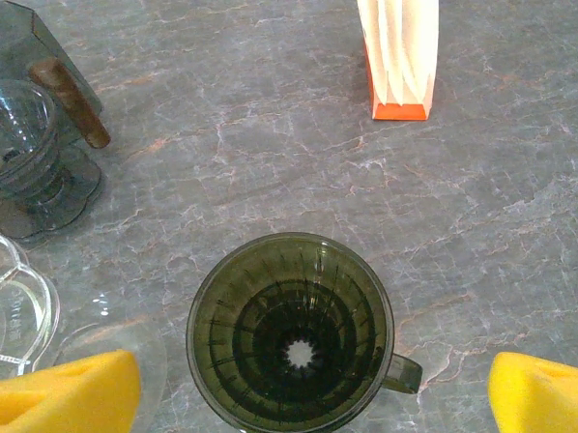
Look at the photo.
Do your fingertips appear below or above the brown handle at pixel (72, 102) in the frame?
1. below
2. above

1

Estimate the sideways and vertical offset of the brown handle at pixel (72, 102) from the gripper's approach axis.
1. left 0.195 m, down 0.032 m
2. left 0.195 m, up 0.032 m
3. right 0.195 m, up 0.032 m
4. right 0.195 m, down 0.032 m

2

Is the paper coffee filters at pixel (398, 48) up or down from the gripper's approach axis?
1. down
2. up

2

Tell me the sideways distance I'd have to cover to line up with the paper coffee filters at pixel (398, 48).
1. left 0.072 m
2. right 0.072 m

2

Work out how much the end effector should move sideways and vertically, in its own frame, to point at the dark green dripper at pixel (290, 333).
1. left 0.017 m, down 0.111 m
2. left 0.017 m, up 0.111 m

1

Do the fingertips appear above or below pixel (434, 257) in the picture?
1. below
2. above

1

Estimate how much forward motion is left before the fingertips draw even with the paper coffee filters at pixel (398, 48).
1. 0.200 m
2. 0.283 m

2

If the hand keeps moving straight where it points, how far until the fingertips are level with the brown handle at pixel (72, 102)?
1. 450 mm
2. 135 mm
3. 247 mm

3

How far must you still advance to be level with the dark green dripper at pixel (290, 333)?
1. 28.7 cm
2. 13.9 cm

2

